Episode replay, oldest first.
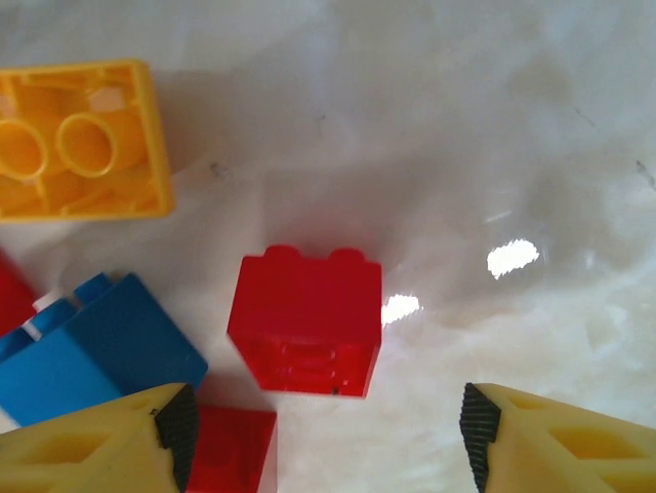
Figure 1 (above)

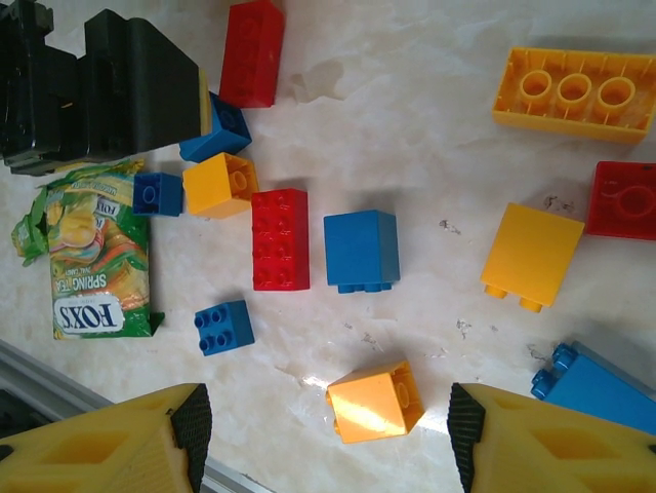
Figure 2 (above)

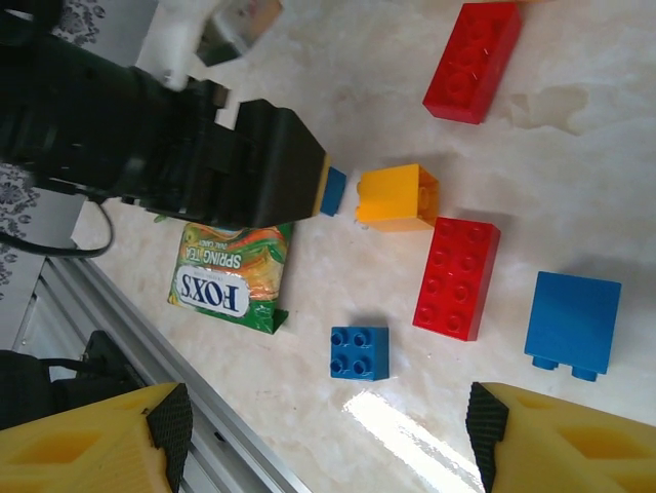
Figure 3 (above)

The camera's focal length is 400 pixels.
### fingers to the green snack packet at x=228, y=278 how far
23.3 cm.

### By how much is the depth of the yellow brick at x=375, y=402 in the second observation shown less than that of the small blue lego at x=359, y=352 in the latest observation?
3.6 cm.

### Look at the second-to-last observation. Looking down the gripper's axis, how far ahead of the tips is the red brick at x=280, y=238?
16.2 cm.

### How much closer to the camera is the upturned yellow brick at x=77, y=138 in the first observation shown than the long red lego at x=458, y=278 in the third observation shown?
13.2 cm.

